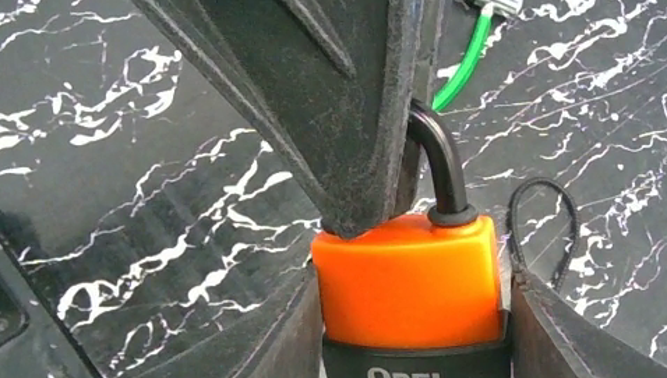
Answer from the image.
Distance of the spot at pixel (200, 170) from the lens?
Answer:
460 mm.
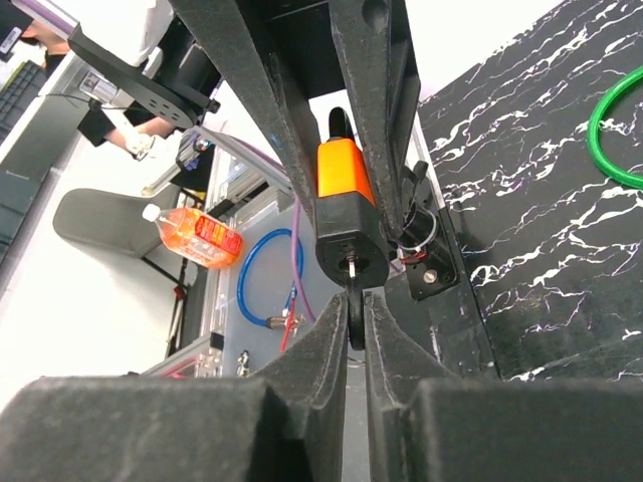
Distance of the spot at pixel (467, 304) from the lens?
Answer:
518 mm.
